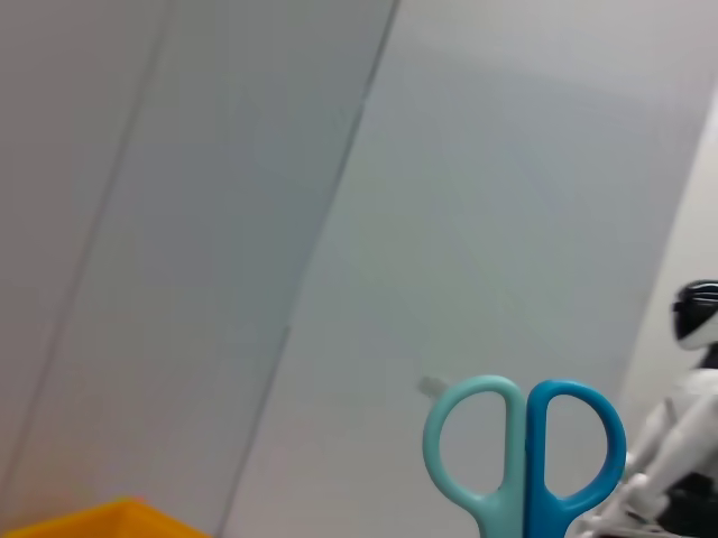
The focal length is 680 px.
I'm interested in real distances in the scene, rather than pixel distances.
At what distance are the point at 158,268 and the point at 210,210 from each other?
7.7cm

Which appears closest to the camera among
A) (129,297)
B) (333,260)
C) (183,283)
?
(129,297)

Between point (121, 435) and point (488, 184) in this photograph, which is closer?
point (121, 435)

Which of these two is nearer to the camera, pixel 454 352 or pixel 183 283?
pixel 183 283

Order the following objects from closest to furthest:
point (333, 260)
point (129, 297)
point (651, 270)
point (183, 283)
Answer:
point (129, 297) → point (183, 283) → point (651, 270) → point (333, 260)

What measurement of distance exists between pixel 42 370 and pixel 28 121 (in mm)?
177

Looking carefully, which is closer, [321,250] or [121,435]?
[121,435]

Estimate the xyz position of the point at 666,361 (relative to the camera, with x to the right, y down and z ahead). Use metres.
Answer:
(1.065, 0.302, 2.329)

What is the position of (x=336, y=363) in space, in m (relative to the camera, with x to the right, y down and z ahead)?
(-0.019, 0.114, 0.849)

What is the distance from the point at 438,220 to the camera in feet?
2.728

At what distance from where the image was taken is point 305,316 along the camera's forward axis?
0.864 metres

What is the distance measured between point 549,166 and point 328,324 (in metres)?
0.327

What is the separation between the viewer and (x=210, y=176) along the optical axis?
1.976 feet

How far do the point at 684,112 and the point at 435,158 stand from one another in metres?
0.281

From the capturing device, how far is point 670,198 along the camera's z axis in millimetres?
772

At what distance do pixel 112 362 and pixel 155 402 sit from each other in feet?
0.302

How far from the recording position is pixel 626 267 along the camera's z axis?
775 mm

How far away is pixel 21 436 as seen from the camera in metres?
0.486

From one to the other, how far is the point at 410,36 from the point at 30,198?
569mm

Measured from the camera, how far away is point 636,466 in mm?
2002

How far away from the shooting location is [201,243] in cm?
62.1

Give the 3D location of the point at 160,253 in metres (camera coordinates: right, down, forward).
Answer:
(-0.158, -0.015, 0.570)

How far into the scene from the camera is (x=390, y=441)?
2.699 feet
